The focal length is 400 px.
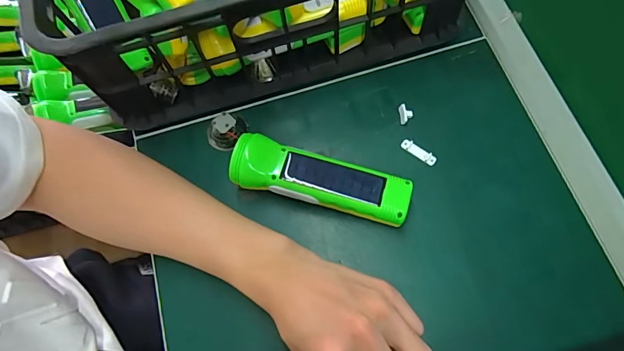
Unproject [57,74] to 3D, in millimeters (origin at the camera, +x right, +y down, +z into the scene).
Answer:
(-354, -141, 566)

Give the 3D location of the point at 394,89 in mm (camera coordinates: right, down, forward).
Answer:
(89, -92, 429)

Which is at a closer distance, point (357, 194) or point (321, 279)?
point (321, 279)

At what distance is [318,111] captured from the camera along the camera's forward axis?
42.9cm

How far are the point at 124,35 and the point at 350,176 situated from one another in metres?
0.21

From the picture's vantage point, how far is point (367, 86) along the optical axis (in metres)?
0.43

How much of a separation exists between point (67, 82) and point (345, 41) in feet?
1.33

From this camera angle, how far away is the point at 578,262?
34.3 cm

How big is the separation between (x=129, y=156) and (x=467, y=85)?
1.125 feet

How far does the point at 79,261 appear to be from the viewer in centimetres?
46.6

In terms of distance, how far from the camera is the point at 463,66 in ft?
1.42

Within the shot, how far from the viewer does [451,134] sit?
1.326ft

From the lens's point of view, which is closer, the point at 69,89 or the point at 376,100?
the point at 376,100

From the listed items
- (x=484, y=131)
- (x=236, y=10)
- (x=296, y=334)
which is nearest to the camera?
(x=296, y=334)

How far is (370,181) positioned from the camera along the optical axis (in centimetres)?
35.8

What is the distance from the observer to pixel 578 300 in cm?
32.9

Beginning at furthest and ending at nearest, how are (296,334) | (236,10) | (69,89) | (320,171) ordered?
(69,89), (320,171), (236,10), (296,334)

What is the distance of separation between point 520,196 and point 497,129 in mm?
71

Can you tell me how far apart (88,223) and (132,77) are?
13.5cm

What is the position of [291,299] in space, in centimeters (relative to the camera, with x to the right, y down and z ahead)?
(-1.5, 9.4, 30.3)

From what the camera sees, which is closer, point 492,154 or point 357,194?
point 357,194

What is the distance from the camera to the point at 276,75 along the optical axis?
432mm

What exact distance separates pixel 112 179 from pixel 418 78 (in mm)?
314
